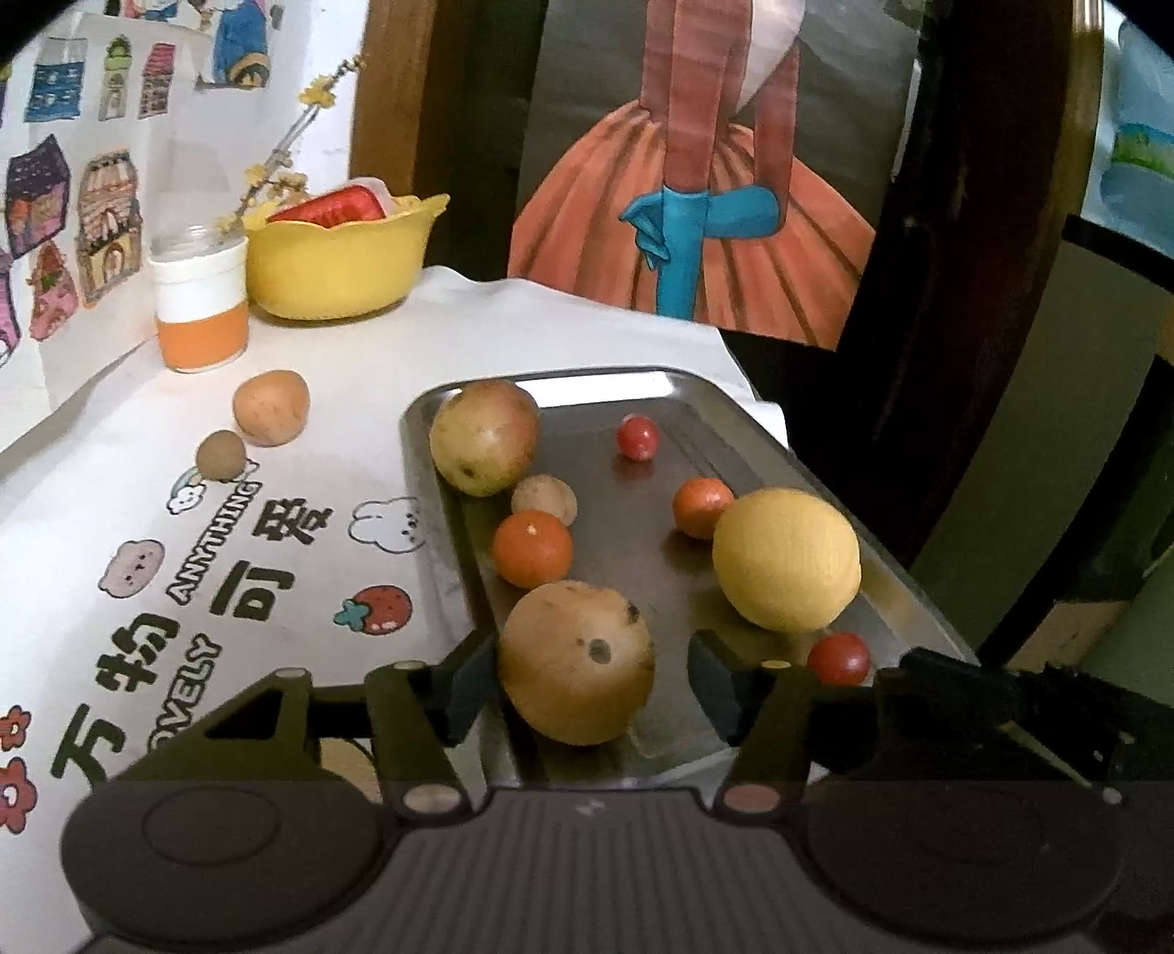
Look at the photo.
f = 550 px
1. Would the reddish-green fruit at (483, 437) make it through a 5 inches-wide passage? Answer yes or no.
yes
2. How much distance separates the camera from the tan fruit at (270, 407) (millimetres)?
That's 251 millimetres.
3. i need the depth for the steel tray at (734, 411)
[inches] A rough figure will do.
13 inches, roughly.
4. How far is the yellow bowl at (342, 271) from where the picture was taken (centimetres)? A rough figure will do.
Estimated at 38 centimetres.
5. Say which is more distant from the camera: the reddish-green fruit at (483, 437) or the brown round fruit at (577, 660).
I'd go with the reddish-green fruit.
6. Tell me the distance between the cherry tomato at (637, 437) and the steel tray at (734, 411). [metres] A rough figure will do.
Roughly 0.08 metres in a straight line.
